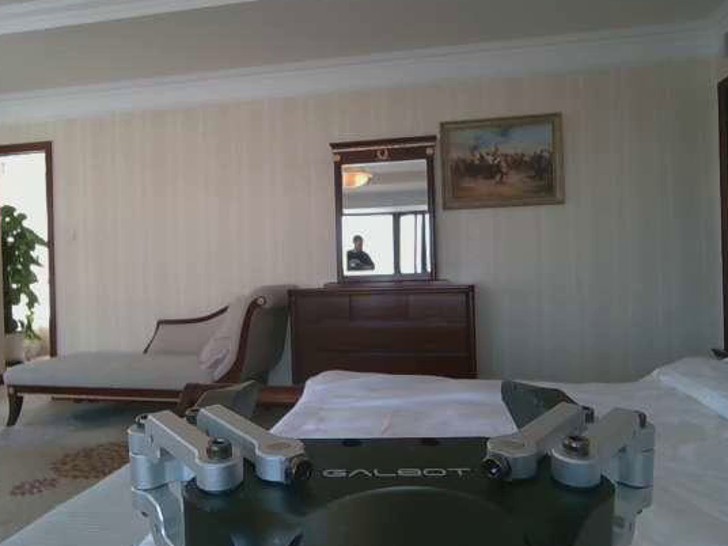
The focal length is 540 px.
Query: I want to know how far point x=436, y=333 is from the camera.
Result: 3.23 m
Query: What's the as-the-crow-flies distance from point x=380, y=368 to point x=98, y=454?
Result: 1.66 m
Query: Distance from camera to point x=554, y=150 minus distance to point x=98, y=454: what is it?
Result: 0.63 m
